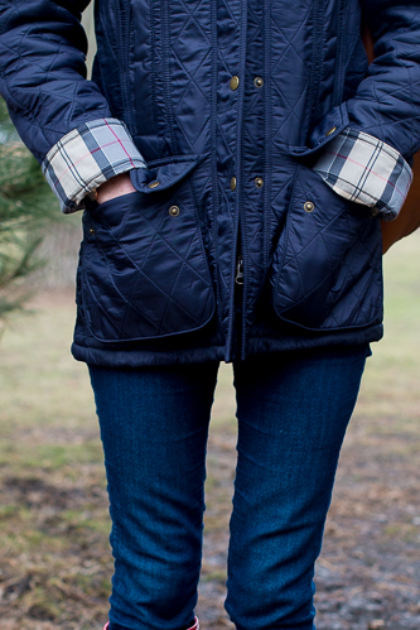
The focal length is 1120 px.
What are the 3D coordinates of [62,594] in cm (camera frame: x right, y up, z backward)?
(-39, -73, -292)

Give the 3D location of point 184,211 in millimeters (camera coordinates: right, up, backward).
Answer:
(-33, 134, -1468)

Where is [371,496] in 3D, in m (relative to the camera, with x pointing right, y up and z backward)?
(0.57, -0.64, -3.89)

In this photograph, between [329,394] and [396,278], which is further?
[396,278]

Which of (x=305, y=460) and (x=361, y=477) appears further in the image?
(x=361, y=477)

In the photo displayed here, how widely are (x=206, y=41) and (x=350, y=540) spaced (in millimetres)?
2252

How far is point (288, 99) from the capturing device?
1503 millimetres

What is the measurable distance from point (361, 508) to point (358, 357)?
7.43ft

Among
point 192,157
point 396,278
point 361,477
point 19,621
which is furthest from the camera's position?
point 396,278

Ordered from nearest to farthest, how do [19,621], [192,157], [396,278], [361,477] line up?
[192,157], [19,621], [361,477], [396,278]

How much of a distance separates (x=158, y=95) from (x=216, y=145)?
0.10 metres

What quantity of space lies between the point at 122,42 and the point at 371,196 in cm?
40

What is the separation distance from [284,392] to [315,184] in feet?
0.95

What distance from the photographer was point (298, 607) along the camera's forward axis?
1.58m

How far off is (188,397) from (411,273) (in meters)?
9.35

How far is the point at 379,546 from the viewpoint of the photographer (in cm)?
338

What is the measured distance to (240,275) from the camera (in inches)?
58.4

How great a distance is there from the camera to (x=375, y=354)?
22.2 ft

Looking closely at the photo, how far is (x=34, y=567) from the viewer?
3.09 m

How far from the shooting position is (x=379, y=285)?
63.1 inches

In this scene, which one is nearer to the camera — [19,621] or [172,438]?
[172,438]

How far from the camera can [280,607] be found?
1.58m

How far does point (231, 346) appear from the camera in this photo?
150cm
